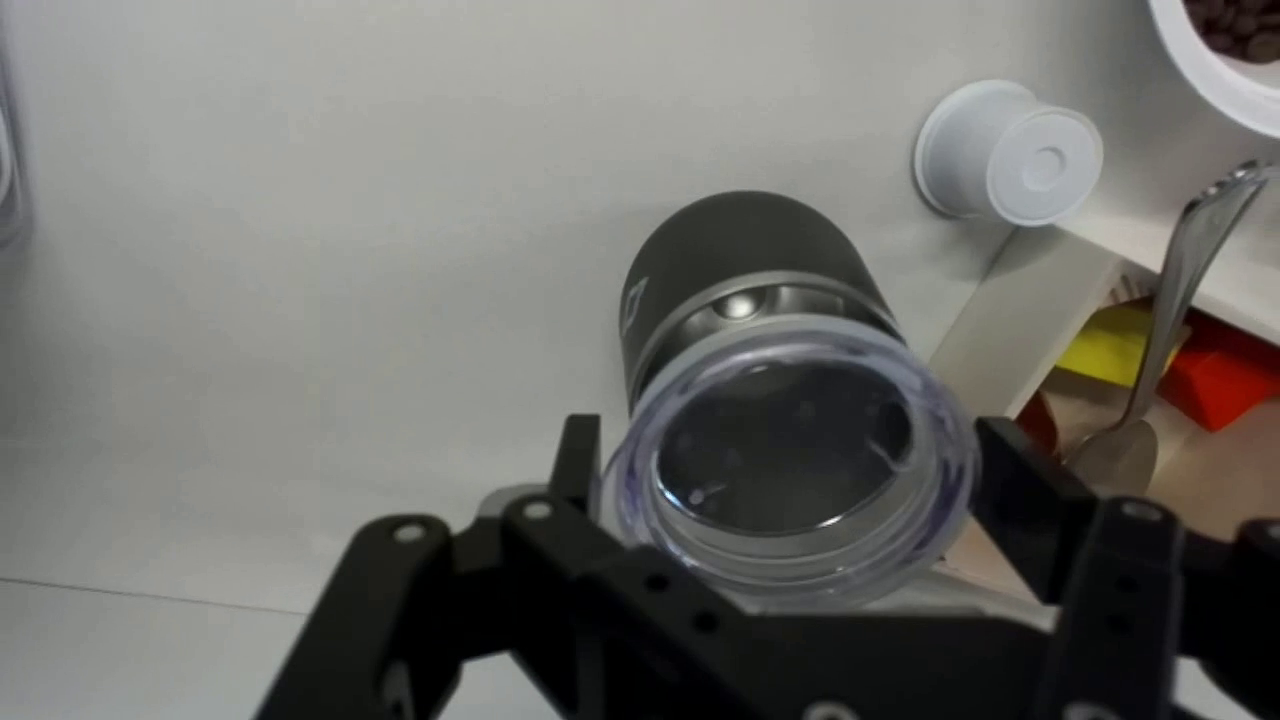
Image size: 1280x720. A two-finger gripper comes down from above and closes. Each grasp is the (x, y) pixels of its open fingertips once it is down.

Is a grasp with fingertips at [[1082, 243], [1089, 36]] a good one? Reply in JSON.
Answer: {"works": false, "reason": "slips"}

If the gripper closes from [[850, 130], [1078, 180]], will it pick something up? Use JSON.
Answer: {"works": false, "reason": "blocked"}

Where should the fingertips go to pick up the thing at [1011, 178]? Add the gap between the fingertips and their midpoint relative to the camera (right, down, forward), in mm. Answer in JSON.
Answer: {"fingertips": [[958, 267], [1016, 23]], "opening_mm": 85, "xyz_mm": [121, -74, 262]}

